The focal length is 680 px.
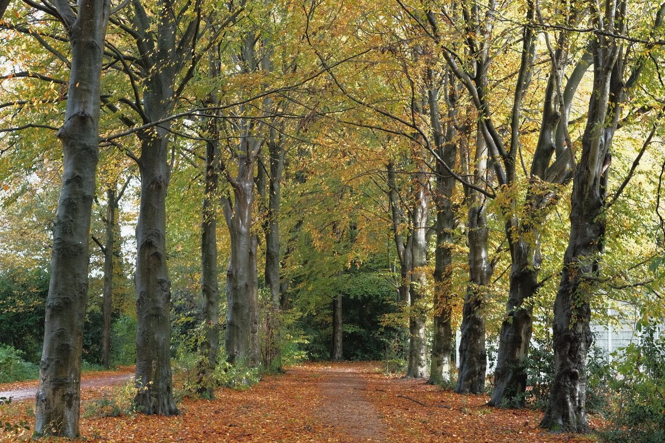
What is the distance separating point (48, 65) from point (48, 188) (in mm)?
20543

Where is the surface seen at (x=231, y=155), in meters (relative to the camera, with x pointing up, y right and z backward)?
(1.90, -2.90, -19.63)

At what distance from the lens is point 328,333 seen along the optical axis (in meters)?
43.5

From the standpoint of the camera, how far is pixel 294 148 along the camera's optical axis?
80.5ft

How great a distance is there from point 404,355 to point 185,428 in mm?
20216

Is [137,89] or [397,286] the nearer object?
[137,89]

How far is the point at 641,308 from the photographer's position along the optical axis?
684 centimetres

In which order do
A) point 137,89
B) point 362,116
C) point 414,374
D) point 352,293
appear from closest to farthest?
point 137,89 → point 362,116 → point 414,374 → point 352,293

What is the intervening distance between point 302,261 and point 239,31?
24.7 metres

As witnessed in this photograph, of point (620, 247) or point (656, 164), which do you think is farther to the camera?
point (656, 164)

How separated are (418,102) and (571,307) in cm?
1217

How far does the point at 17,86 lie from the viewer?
12.8 m

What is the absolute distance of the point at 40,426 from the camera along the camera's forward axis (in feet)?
28.9

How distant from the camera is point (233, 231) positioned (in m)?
20.0

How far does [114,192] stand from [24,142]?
630 inches

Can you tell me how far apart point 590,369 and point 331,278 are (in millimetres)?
25765

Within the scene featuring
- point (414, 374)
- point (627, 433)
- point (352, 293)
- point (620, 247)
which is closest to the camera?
point (627, 433)

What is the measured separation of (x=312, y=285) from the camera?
1447 inches

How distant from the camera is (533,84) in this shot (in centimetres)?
1931

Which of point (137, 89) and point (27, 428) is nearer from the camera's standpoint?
point (27, 428)

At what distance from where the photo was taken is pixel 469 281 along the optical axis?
58.3 ft

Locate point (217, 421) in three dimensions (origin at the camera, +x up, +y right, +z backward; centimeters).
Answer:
(-362, -207, -1236)

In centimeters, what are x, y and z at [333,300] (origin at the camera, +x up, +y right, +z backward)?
(-481, 9, -4137)
